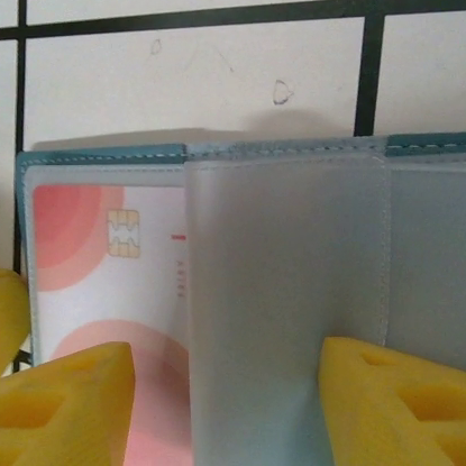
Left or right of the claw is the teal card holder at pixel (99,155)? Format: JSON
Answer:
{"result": "left"}
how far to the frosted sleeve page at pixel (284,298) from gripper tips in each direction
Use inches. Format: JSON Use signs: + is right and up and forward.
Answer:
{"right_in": 0.4, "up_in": 0.7, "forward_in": 0.0}
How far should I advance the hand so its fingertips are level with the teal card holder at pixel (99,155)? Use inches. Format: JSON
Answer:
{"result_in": 1.5}
